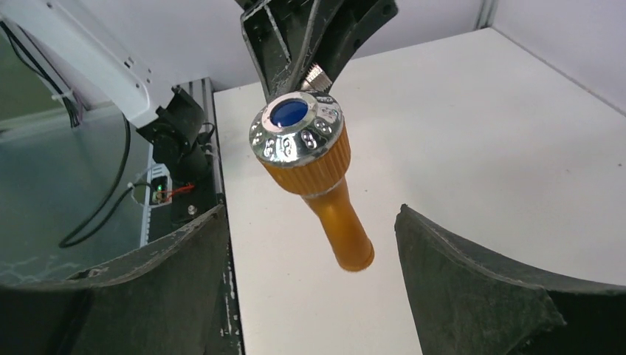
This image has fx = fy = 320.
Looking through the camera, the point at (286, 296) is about 40 centimetres away.
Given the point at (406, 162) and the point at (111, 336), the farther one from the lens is the point at (406, 162).
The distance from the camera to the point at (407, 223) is 13 centimetres.
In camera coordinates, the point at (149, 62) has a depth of 71 centimetres.
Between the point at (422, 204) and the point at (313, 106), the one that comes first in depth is the point at (313, 106).
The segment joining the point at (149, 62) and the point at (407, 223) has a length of 76 centimetres.
